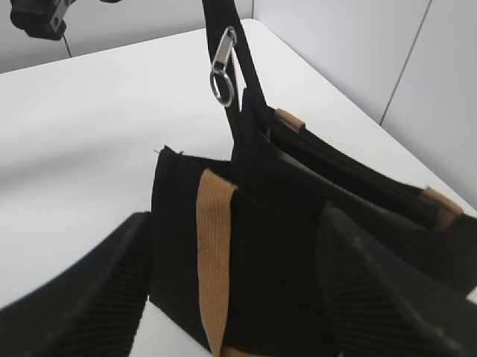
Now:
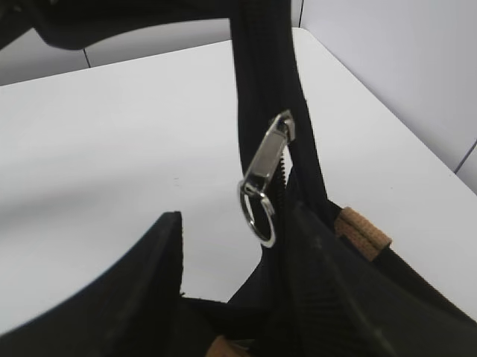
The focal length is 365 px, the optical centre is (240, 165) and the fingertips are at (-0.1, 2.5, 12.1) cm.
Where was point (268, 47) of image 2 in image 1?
out of view
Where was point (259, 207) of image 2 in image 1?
[222, 81]
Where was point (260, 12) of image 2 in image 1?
out of view
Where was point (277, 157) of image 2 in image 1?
[228, 52]
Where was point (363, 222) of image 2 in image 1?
[288, 115]
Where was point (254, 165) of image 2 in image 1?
[217, 56]
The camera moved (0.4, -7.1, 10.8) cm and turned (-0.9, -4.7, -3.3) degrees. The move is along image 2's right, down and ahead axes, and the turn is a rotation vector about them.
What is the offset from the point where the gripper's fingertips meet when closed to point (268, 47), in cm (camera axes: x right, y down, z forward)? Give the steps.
Same point in image 1: out of view, so can't triangulate
Depth by eye ≈ 11.7 cm
Right of the camera = (x − centre x) × depth / focal length = (268 − 240) × 11.7 / 365 = 0.9 cm
Down from the camera = (y − centre y) × depth / focal length = (47 − 165) × 11.7 / 365 = -3.8 cm
From the fingertips = (right, down, depth) − fingertips = (0.9, -3.8, 11.7) − (-0.1, 2.5, 12.1) = (1.0, -6.3, -0.4) cm
Between the fingers? no
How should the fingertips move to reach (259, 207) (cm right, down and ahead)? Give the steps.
Same point in image 1: (222, 81)
Lens distortion: small
With the camera's turn undone = (222, 81) rotated by (0.9, 4.7, 3.3) degrees = (257, 75)
Shift in y = 75 − 207 = -132 px
Pixels from centre = 75 − 165 = -90 px
Depth = (focal length × move down − pixels from centre × move ahead) / shift = (365 × (-7.1) − (-90) × 10.8) / (-132) = (-2591.5 − (-972)) / (-132) = -1619.5 / (-132) = 12.3 cm
Right of the camera = (x − centre x) × depth / focal length = (259 − 240) × 12.3 / 365 = 0.6 cm
Down from the camera = (y − centre y) × depth / focal length = (207 − 165) × 12.3 / 365 = 1.4 cm
From the fingertips = (right, down, depth) − fingertips = (0.6, 1.4, 12.3) − (-0.1, 2.5, 12.1) = (0.7, -1.1, 0.2) cm
Between the fingers? maybe
